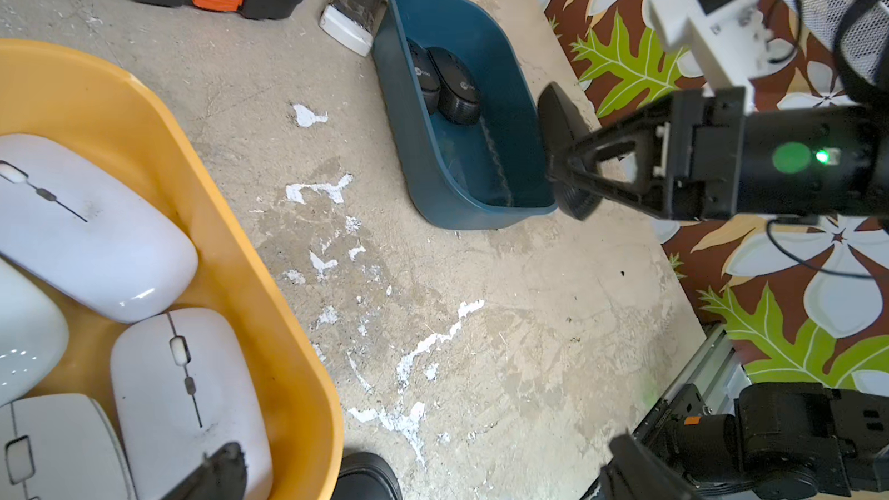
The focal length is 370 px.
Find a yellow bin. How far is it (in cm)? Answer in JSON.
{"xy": [102, 102], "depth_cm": 19.6}
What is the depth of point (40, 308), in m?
0.169
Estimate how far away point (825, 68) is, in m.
0.502
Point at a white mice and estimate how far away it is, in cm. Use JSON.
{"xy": [17, 191], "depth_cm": 17.6}
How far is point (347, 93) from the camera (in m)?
0.356
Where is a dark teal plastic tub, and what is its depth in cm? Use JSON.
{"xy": [473, 169], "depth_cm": 41.8}
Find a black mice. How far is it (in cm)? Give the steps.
Pixel: (458, 98)
Edge pixels: (449, 51), (462, 124)
Apparent size = √((462 - 449)² + (124 - 51)²) = 74 px
Real size ≈ 8.5 cm
Distance = focal length × real size / apparent size = 370 × 8.5 / 74 = 42.5 cm
